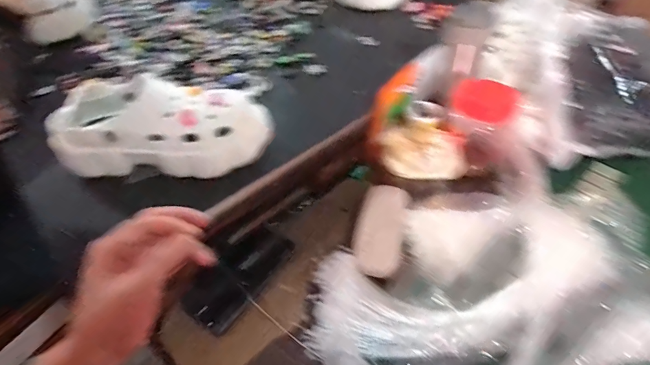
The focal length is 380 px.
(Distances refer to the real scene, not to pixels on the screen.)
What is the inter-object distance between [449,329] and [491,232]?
0.163 m

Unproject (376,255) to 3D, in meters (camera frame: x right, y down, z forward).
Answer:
(0.068, 0.098, 0.521)

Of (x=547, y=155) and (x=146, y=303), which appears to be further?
(x=547, y=155)

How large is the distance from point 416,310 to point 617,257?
275mm

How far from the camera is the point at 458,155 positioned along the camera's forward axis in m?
0.591

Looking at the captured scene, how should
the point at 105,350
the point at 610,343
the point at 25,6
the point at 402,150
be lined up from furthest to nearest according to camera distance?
the point at 25,6, the point at 402,150, the point at 610,343, the point at 105,350

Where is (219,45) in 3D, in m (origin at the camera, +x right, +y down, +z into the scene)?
(-0.211, -0.271, 0.750)

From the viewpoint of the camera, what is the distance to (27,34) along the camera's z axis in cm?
69.6

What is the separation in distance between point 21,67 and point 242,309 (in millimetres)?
652

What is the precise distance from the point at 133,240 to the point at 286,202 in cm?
29.5

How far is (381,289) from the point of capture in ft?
1.593

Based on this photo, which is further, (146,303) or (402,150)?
(402,150)

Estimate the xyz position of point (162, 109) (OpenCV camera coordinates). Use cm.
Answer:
(-20.2, -9.0, 46.0)

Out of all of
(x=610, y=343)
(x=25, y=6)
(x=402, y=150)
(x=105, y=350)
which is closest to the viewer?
(x=105, y=350)

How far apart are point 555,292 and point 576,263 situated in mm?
50

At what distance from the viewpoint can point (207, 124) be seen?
48.2cm

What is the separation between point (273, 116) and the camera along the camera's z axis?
0.629 meters

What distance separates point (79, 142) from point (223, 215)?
0.198 meters

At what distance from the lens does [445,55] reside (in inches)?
25.66

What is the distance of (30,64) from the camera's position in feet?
2.324

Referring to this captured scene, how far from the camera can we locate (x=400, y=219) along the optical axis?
55.8cm

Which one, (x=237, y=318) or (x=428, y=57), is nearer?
(x=237, y=318)

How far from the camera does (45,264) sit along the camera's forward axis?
792 mm
